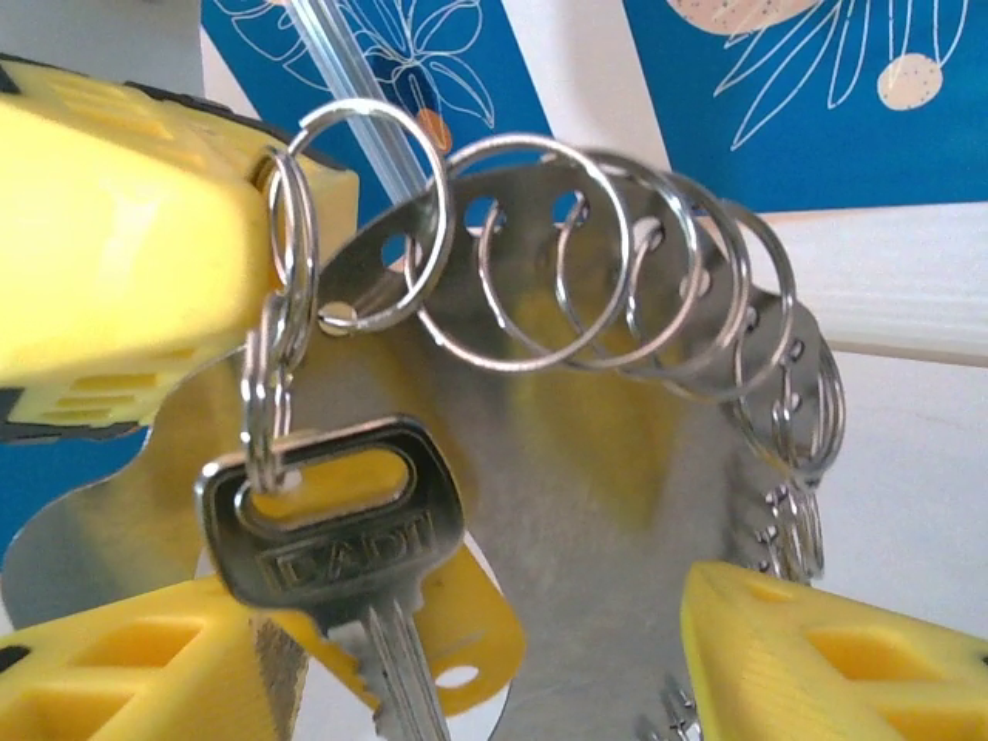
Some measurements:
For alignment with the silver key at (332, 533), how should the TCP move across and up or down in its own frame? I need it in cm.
2 cm left; 3 cm up
